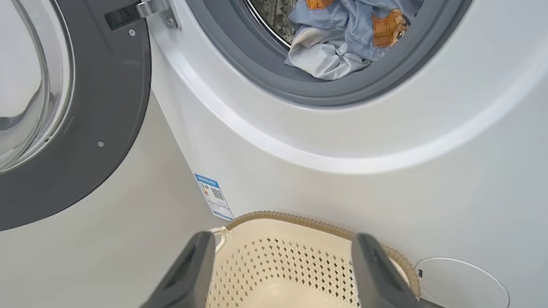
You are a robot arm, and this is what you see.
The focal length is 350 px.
1. The point at (77,152) and the point at (494,252): which is further from the camera?
The point at (77,152).
2. How far off is the point at (287,171) from whoever took this picture, in inches?
Roughly 18.2 inches.
3. At what distance from the camera does the point at (349,143) appear, in inches?
Roughly 15.3 inches.
4. If you measured straight from the point at (125,66) to the point at (494,252) with a ruler, what would you get, in inches?
Roughly 18.4 inches.
5. What's the distance to the point at (125,66) from the camera position, in inches?
Roughly 17.1 inches.
